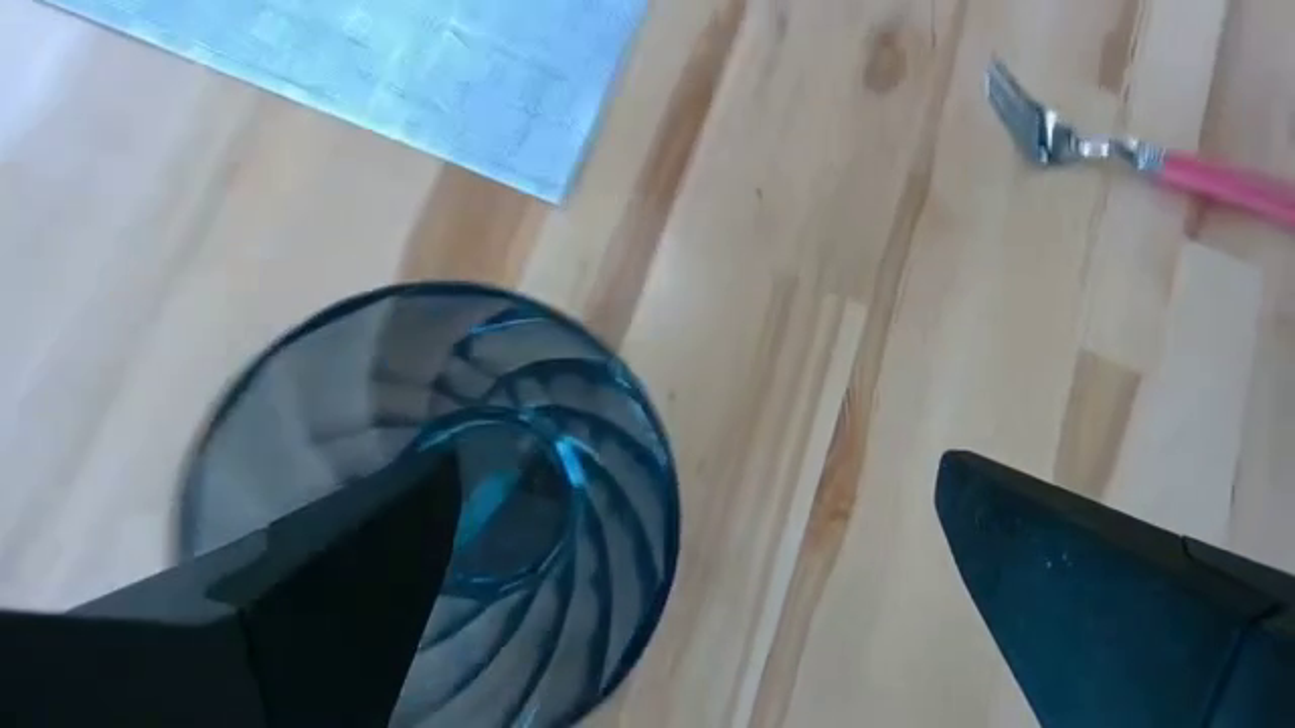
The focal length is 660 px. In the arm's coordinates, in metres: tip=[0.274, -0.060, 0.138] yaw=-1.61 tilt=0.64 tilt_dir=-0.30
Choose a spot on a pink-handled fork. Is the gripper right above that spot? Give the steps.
Pink-handled fork: pixel (1055, 144)
Going straight down, the gripper lands at: (610, 520)
Error right in the image ≈ 0.194 m
Error up in the image ≈ 0.164 m
Image right, in the arm's axes = (cos(yaw), sin(yaw)) = (cos(-1.61), sin(-1.61)) = (-0.039, -0.999)
Image up, in the arm's axes = (-sin(yaw), cos(yaw)) = (0.999, -0.039)
Move = error right * image right + error up * image up = 0.194 * (-0.039, -0.999) + 0.164 * (0.999, -0.039) = (0.156, -0.200) m
Target = tip + move = (0.274, -0.060) + (0.156, -0.200) = (0.430, -0.260) m
Length of the move = sqrt(0.156^2 + (-0.200)^2) = 0.254 m
Lined up (within 0.02 m)? 0.254 >= 0.02, so no
